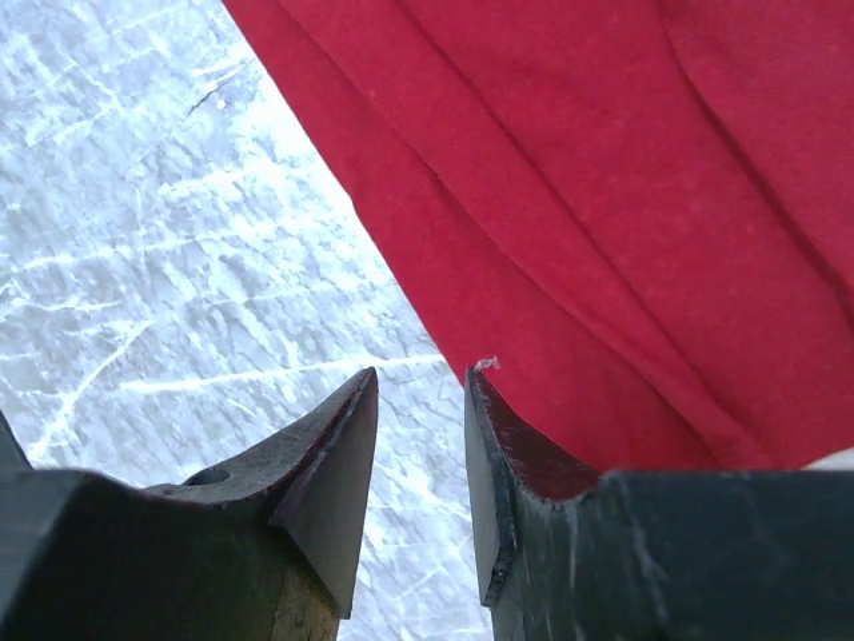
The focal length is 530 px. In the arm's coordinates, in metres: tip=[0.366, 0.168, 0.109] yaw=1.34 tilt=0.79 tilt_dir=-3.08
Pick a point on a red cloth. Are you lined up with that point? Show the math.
Red cloth: pixel (601, 190)
Where the gripper would land if lowered straight down: (485, 333)
Gap right in the picture ≈ 0.047 m
Gap up in the picture ≈ 0.061 m
Picture right, in the arm's axes = (cos(yaw), sin(yaw)) = (cos(1.34), sin(1.34)) = (0.229, 0.973)
Picture up, in the arm's axes = (-sin(yaw), cos(yaw)) = (-0.973, 0.229)
Move = gap right × picture right + gap up × picture up = 0.047 × (0.229, 0.973) + 0.061 × (-0.973, 0.229) = (-0.049, 0.060) m
Goal = tip + move = (0.366, 0.168) + (-0.049, 0.060) = (0.317, 0.228) m
Length of the move = √((-0.049)² + 0.060²) = 0.077 m
Lined up (within 0.02 m)? 0.077 ≥ 0.02, so no
